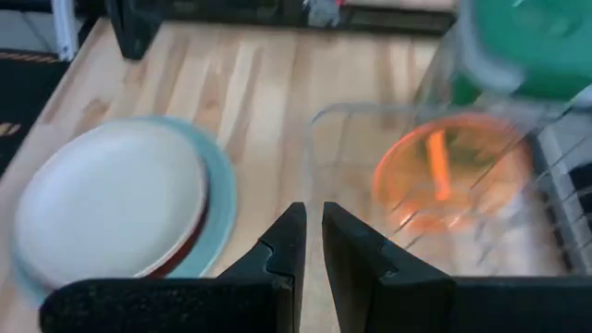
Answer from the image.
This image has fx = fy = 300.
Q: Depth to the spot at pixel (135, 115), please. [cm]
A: 45.5 cm
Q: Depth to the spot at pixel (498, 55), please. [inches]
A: 10.3 in
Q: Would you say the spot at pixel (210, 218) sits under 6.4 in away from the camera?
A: nope
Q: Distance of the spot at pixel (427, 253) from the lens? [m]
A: 0.358 m
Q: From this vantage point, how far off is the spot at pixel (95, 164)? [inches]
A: 14.8 in
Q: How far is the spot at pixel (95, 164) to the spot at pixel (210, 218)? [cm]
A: 16.1 cm
